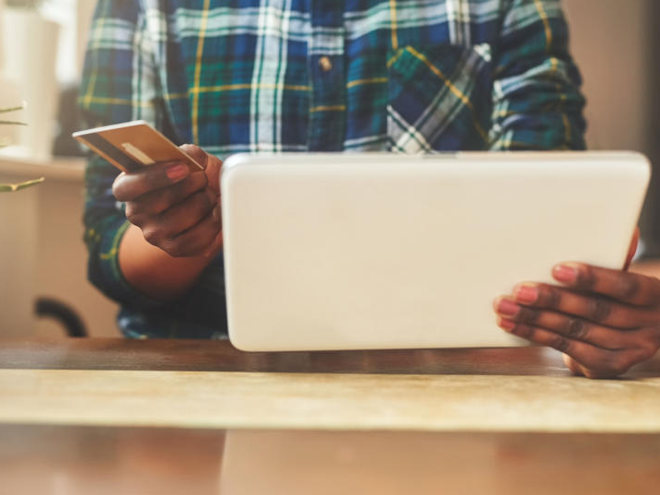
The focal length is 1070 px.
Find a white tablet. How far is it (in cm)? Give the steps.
Position in the image: (409, 241)
Edges: (225, 270), (641, 204)
Span in pixels = sqrt((641 - 225)**2 + (270 - 204)**2) = 421 px
Physical span ~ 23.2 cm
Depth = focal length * physical span / span in pixels = 1070 * 23.2 / 421 = 59.0 cm
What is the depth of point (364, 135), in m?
1.01
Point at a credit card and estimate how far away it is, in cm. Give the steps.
Position in the image: (133, 146)
Edges: (74, 135), (202, 166)
Span in pixels = sqrt((202 - 74)**2 + (166 - 135)**2) = 132 px
Physical span ~ 7.5 cm
Depth = focal length * physical span / span in pixels = 1070 * 7.5 / 132 = 60.8 cm
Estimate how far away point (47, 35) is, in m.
1.26
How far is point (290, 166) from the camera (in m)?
0.57
